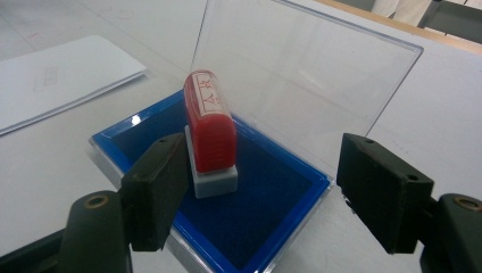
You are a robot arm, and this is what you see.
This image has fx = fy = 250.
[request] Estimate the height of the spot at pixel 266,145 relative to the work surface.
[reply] 15 mm
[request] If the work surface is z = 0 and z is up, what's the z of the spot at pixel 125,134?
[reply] 16 mm
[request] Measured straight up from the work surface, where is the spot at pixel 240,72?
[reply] 26 mm
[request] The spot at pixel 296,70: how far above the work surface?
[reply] 45 mm
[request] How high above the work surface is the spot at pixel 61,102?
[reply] 0 mm
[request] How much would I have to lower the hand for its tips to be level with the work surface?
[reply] 54 mm
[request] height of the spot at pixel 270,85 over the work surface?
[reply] 25 mm
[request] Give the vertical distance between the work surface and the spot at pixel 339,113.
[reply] 32 mm
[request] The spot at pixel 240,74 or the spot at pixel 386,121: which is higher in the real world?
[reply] the spot at pixel 240,74
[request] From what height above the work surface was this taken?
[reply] 140 mm
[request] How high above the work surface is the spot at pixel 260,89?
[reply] 18 mm
